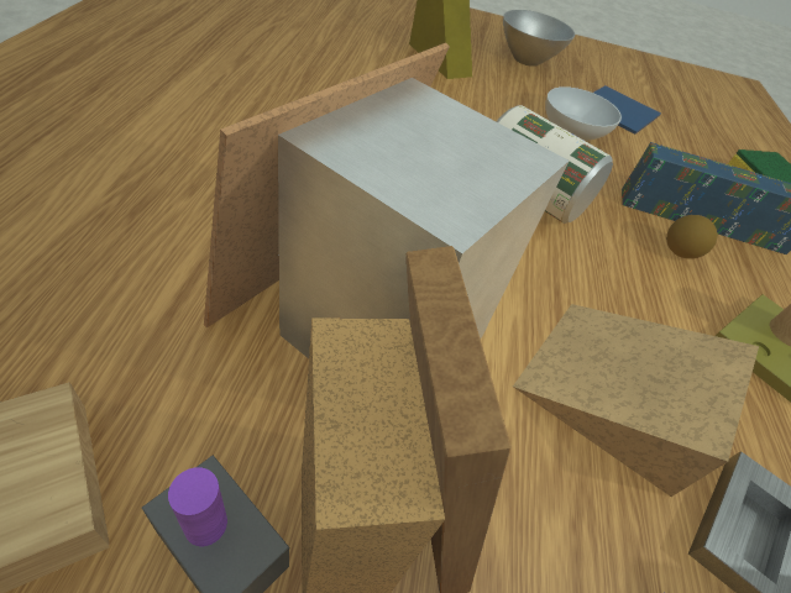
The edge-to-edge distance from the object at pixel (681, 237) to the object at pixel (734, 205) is 33 mm.
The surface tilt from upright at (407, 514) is 90°.
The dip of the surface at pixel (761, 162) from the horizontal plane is 1°.
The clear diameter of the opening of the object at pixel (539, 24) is 104 mm.
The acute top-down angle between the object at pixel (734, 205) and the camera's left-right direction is 16°.
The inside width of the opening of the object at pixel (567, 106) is 91 mm.
